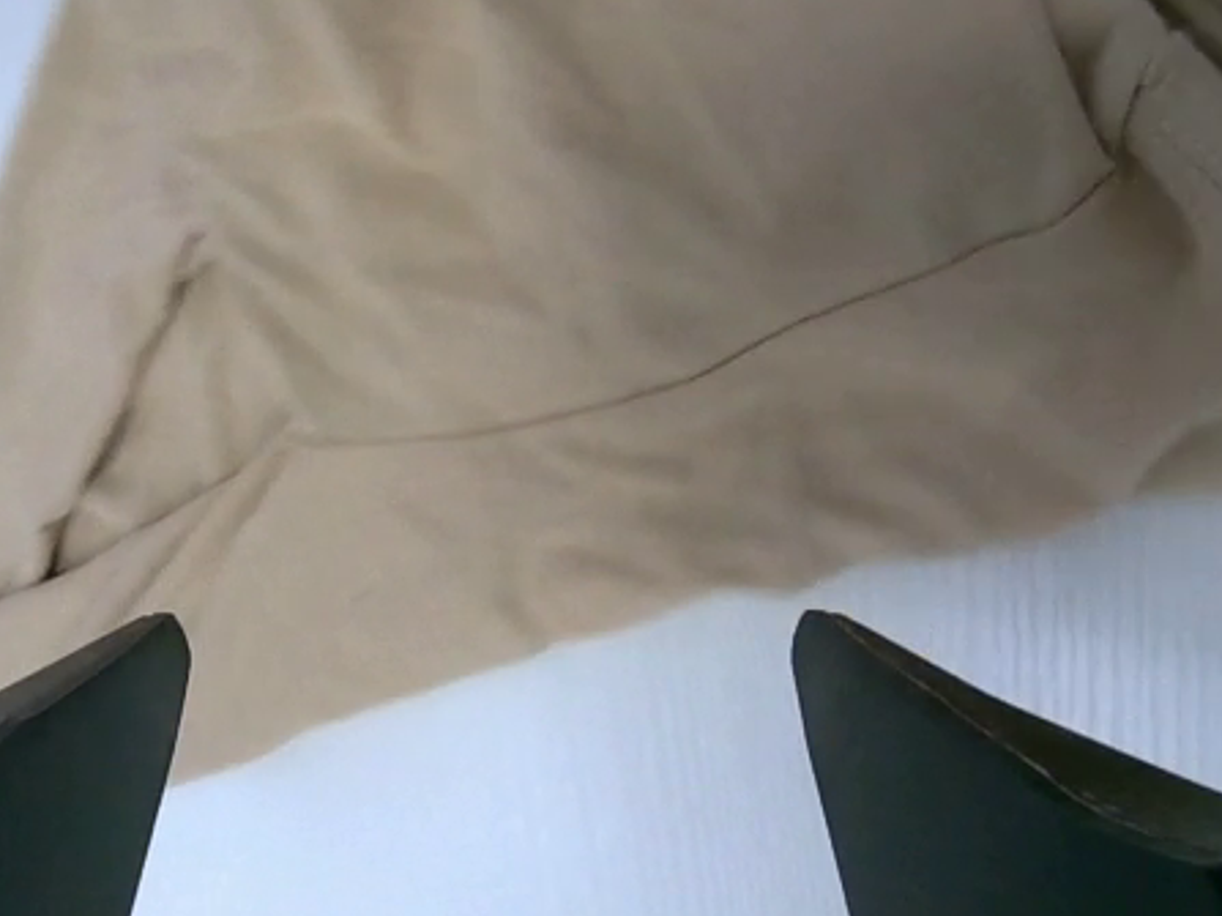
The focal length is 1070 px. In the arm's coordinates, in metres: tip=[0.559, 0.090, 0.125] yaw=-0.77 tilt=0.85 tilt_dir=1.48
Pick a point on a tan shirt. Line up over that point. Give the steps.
Tan shirt: pixel (501, 252)
Spot straight below the gripper: (819, 464)
Gap right in the image ≈ -0.088 m
Gap up in the image ≈ 0.047 m
Image right, in the arm's axes = (cos(yaw), sin(yaw)) = (cos(-0.77), sin(-0.77)) = (0.718, -0.696)
Image up, in the arm's axes = (-sin(yaw), cos(yaw)) = (0.696, 0.718)
Move = gap right × image right + gap up × image up = -0.088 × (0.718, -0.696) + 0.047 × (0.696, 0.718) = (-0.030, 0.095) m
Target = tip + move = (0.559, 0.090) + (-0.030, 0.095) = (0.529, 0.185) m
Length of the move = √((-0.030)² + 0.095²) = 0.100 m
Lined up before moving (within 0.02 m)? 0.100 ≥ 0.02, so no
